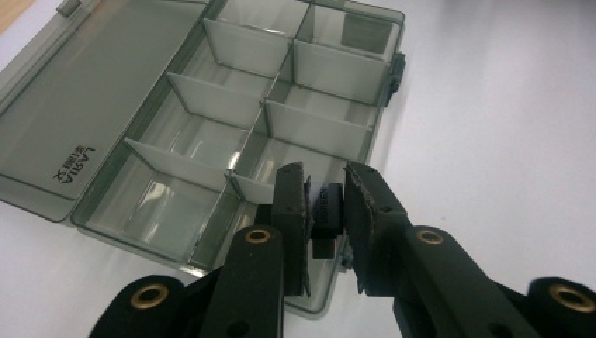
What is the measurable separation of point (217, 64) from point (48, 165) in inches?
5.29

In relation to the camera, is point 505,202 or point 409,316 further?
point 505,202

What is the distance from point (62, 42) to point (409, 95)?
27.9 cm

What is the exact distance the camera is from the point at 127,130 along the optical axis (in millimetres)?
168

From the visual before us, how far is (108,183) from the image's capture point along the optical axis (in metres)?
0.163

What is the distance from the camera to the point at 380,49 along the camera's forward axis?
0.756 ft

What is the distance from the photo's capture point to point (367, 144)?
170 millimetres

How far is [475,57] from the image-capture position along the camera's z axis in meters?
0.245

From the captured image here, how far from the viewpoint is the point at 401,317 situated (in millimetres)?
70

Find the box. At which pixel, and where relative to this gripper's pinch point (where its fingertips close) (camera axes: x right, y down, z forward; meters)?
(232, 127), offset (-0.056, -0.037, 0.102)

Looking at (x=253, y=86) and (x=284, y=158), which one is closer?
(x=284, y=158)

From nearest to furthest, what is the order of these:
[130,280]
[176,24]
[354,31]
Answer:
[130,280]
[354,31]
[176,24]

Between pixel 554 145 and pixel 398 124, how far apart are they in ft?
0.360

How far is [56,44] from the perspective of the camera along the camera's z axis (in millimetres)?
244

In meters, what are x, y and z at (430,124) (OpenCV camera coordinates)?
(0.095, -0.032, 0.219)

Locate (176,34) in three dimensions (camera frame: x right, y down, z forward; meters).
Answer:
(-0.099, -0.110, 0.248)

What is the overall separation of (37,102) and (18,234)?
0.099m

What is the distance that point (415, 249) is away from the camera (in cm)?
6.7
